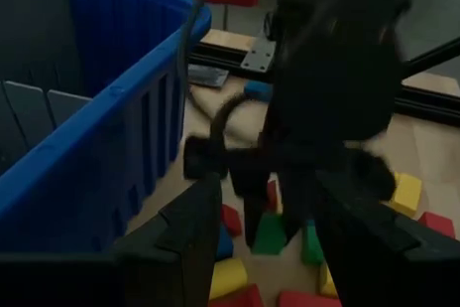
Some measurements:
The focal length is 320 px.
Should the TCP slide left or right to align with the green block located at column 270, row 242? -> Right.
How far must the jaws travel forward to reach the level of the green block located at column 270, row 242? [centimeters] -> Roughly 15.4 centimeters.
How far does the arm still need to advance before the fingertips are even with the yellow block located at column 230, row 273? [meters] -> 0.146 meters along the approach axis.
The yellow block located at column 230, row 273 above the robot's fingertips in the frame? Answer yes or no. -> No.
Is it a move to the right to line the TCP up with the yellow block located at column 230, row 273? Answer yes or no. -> no
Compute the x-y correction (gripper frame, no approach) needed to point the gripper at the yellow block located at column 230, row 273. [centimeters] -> Move 1.8 centimeters left and 17.9 centimeters down.
